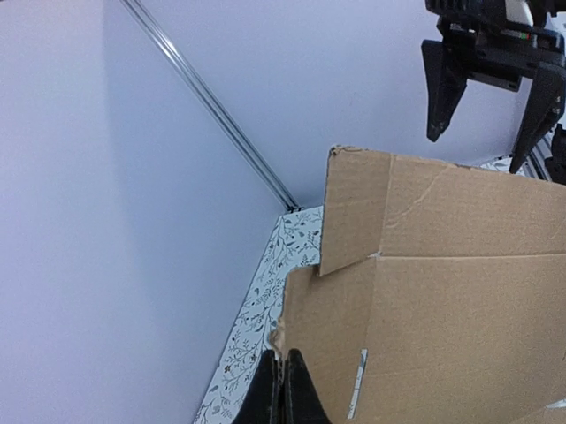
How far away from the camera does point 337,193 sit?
0.122 m

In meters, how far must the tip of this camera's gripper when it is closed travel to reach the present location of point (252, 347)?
0.593

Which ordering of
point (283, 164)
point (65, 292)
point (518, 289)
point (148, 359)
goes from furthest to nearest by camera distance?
point (283, 164), point (148, 359), point (65, 292), point (518, 289)

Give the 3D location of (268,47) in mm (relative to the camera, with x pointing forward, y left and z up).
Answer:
(651, 28, 383)

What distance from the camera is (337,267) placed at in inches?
5.31

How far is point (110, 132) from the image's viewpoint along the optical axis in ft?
1.814

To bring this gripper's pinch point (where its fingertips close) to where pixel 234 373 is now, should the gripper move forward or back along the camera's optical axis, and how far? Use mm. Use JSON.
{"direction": "back", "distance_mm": 17}

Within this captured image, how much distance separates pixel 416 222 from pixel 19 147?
602 millimetres

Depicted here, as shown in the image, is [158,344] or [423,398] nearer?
[423,398]

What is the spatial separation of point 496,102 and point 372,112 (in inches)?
12.20

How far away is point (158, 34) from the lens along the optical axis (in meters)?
0.675

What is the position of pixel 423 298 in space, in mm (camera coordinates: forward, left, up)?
(164, -87, -55)

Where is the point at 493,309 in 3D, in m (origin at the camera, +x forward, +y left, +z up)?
(0.171, -0.153, -0.073)

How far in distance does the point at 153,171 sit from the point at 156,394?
0.481m

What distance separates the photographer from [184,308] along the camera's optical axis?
615 millimetres

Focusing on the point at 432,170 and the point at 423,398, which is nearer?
the point at 432,170

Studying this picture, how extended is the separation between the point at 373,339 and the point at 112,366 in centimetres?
51.7

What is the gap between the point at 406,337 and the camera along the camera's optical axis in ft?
0.546

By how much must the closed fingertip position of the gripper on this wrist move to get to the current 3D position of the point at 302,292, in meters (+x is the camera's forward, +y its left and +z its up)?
(0.034, -0.009, 0.016)

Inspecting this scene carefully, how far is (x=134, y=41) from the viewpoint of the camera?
629mm

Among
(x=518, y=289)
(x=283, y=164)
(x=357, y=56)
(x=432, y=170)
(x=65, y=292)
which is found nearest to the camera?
(x=432, y=170)

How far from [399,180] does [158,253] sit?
561 mm

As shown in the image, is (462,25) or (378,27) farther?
(378,27)

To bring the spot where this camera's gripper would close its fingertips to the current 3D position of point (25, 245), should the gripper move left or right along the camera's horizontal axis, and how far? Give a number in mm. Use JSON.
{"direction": "left", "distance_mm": 431}

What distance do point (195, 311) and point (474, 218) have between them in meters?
0.613

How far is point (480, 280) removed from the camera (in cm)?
16.7

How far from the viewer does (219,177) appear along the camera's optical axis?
788 millimetres
